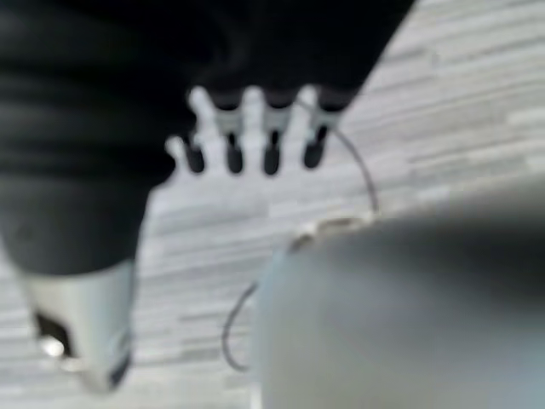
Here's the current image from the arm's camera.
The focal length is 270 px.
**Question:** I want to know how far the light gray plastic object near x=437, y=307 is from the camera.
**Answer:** 9.1 centimeters

